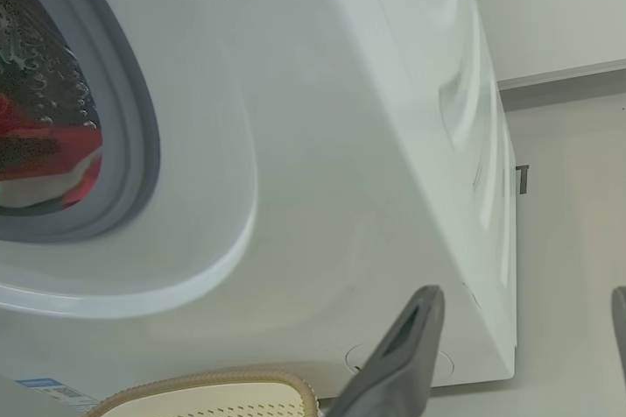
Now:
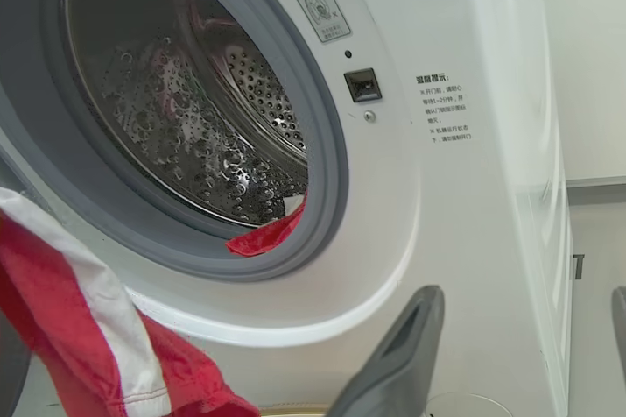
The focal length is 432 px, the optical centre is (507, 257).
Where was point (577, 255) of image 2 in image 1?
[520, 166]
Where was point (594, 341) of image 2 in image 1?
[544, 260]
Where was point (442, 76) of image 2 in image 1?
out of view
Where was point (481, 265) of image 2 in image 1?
[358, 183]
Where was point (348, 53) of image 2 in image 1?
out of view
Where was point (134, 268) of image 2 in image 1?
out of view
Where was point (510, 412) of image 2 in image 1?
[446, 354]
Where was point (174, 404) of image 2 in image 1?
out of view
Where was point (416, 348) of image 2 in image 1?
on the gripper
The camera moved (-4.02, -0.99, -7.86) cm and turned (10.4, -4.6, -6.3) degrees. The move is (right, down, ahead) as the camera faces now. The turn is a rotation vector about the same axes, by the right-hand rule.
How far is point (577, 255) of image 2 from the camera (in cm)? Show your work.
Same point in image 1: (520, 166)
Lens distortion: small
With the camera's turn undone = (520, 166) rotated by (-10.4, 4.6, 6.3) degrees = (560, 249)
Disparity in x = 560 - 577 = -17 px
Pixels from centre = 560 - 507 = 53 px
Depth = (focal length * move right - pixels from centre * move ahead) / disparity = (432 * (-4.02) - 53 * (-7.86)) / (-17) = (-1736.64 - (-416.58)) / (-17) = -1320.06 / (-17) = 77.7 cm
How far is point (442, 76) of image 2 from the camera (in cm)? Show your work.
Same point in image 1: out of view, so can't triangulate
Depth by eye ~ 24.4 cm
